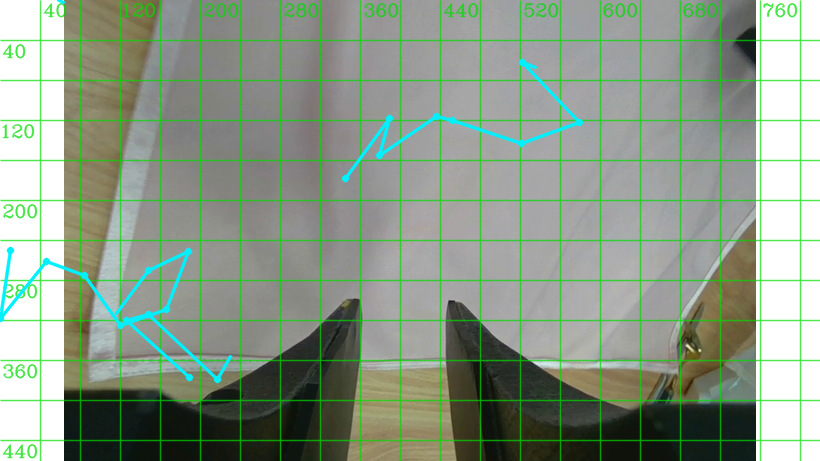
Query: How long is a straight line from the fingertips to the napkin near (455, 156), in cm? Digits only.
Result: 10.1
